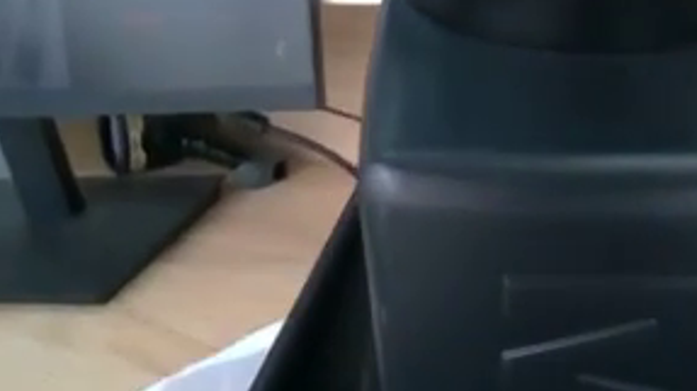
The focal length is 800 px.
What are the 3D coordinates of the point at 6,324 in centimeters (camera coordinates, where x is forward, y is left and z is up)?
(52.3, 20.4, -7.9)

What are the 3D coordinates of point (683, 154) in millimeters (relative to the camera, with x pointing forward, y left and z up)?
(52, -23, 3)

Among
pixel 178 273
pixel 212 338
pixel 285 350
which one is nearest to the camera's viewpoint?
pixel 285 350

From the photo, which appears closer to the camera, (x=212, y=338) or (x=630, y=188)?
(x=630, y=188)

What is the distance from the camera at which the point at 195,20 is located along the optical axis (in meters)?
0.511

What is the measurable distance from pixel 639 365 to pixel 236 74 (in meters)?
0.467

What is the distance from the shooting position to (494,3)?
6.3cm

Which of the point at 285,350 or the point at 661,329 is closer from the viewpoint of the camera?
the point at 661,329

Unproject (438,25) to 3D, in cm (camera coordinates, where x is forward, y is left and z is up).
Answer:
(6.8, -0.8, 1.5)

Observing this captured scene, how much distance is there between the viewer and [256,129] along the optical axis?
0.711m

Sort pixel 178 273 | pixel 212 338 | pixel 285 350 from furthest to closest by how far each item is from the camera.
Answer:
pixel 178 273, pixel 212 338, pixel 285 350

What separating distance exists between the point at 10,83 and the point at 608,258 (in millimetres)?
563

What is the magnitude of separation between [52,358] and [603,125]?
470 mm

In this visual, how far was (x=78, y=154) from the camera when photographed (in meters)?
0.711

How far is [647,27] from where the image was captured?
60 mm

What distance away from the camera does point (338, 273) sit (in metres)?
0.100

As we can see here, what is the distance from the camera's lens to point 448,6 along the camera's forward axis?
0.066 meters

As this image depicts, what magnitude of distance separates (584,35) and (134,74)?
1.633 feet

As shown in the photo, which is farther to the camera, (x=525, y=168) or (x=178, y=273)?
(x=178, y=273)

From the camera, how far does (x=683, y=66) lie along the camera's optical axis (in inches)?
2.34

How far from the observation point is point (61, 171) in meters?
0.620
